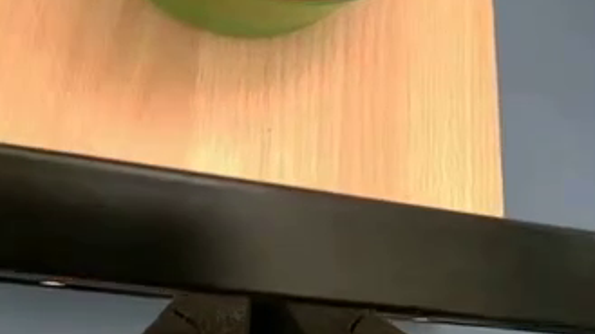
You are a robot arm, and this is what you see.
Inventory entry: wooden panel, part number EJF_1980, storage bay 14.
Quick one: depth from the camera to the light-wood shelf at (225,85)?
About 22.0 cm.

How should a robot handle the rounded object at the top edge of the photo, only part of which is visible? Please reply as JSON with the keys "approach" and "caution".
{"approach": "Move the camera to bring the whole object into view before choosing a grasp, then grip it gently and keep it level.", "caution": "Its contents are not clearly visible, so avoid tilting it."}

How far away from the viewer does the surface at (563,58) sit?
About 38.2 cm.

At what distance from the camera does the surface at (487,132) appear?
About 25.9 cm.

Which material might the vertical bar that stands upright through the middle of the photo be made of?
The bar in the photo is not vertical, as it runs across the view from left to right with a slight slope.

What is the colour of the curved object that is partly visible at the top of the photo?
The curved object is green.

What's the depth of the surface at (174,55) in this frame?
About 21.7 cm.

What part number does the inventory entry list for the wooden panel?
EJF_1980

